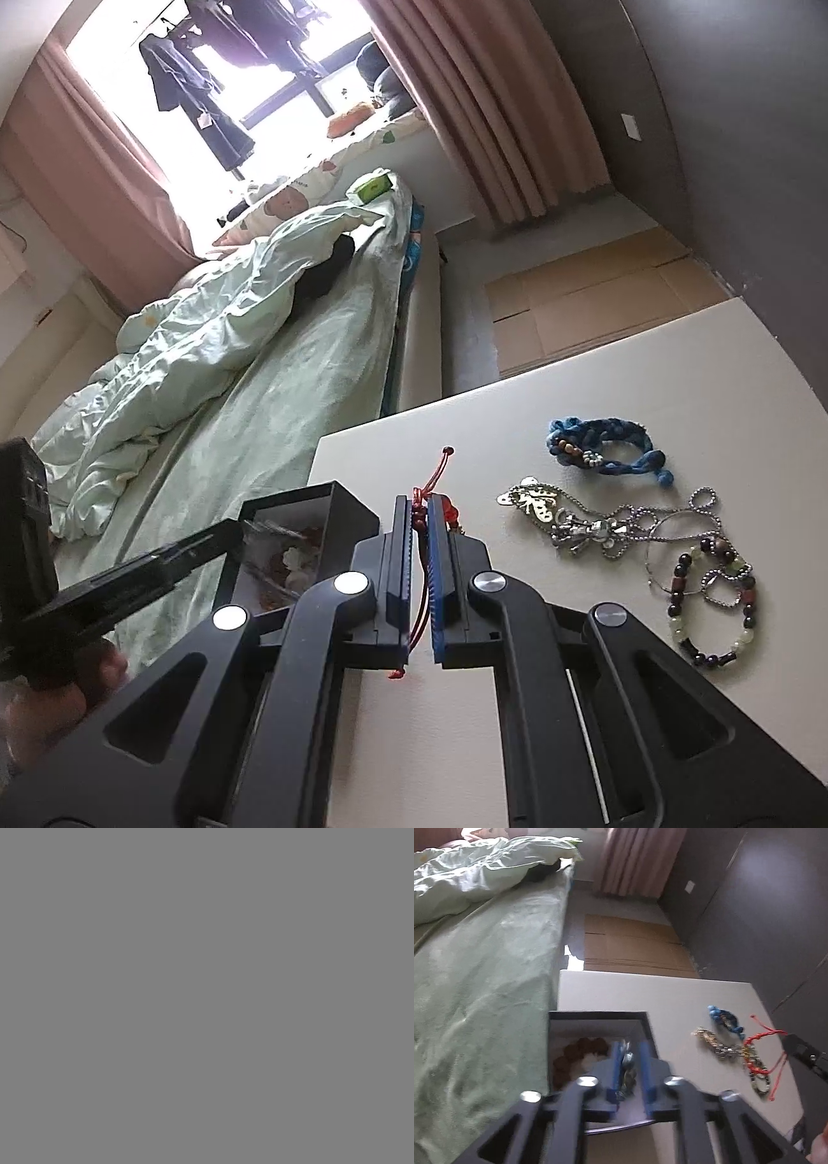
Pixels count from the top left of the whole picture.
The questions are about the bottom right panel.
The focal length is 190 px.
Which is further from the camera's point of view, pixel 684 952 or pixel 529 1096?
pixel 684 952

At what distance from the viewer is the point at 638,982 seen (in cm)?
31.0

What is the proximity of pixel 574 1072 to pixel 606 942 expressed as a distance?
0.989 metres

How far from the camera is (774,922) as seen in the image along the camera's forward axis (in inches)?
22.17

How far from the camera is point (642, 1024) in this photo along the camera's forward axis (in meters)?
0.199

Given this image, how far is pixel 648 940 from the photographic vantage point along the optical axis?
119.7cm

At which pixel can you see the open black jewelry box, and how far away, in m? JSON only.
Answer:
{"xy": [597, 1016], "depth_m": 0.192}

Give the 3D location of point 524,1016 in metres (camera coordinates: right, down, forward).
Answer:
(-0.131, 0.027, 0.228)

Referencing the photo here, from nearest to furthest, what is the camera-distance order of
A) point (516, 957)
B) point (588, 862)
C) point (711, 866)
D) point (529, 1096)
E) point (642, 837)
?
point (529, 1096) < point (516, 957) < point (711, 866) < point (642, 837) < point (588, 862)

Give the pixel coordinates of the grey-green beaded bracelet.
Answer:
(627, 1071)

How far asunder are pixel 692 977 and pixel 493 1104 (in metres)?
1.115

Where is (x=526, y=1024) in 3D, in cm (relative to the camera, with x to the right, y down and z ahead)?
(-12.4, 3.7, 22.3)

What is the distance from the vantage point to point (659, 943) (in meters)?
1.213

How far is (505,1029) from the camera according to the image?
0.678 ft

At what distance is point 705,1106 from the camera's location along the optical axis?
0.062 meters

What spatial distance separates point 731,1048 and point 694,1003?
0.105m

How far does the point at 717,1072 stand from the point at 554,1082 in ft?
0.744

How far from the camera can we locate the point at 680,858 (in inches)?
46.90

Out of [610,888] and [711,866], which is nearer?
[711,866]
